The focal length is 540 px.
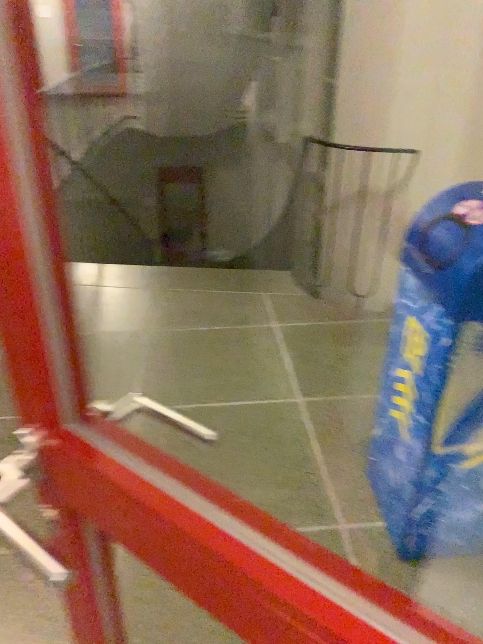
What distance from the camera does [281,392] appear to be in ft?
7.96

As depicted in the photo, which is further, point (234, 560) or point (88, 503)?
point (88, 503)

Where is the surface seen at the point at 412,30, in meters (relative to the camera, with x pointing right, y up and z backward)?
(0.92, 1.52, -2.85)

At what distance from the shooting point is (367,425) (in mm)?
2225

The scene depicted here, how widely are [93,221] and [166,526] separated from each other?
426cm

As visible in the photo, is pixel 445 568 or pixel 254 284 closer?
pixel 445 568

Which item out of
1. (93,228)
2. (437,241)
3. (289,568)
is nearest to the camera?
(289,568)

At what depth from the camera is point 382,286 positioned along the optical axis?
3037 mm

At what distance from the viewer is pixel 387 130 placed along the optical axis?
10.7 ft

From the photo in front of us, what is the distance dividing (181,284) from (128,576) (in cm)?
209

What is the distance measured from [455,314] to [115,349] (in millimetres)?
1845

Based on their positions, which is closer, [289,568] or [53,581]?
[289,568]

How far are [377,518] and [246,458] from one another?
52 centimetres

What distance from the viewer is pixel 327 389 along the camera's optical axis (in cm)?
247

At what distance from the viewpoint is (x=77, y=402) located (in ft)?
1.81

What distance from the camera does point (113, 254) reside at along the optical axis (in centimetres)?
442

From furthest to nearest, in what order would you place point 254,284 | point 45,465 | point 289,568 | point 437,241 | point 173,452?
point 254,284 → point 173,452 → point 437,241 → point 45,465 → point 289,568

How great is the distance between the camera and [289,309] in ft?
10.3

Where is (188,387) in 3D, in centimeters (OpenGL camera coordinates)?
(-24, -33, -245)

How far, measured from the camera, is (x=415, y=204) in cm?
291

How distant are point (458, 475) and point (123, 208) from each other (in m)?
3.85

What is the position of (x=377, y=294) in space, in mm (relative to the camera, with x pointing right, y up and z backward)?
(777, 117, -3041)

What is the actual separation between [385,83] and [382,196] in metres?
0.69
